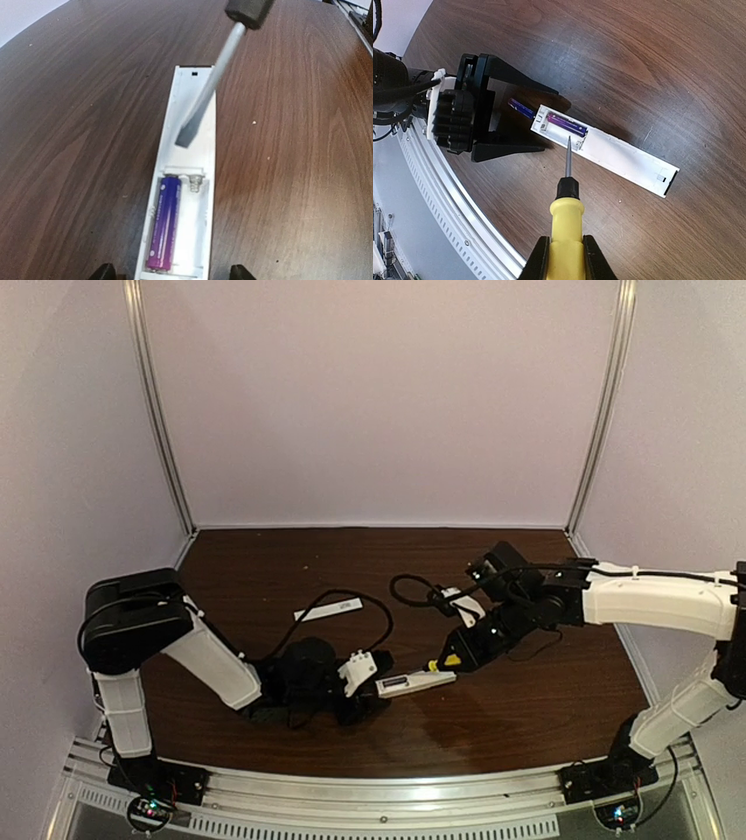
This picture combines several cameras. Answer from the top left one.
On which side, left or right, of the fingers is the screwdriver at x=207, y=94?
right
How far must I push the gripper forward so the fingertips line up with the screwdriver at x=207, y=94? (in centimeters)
1.2
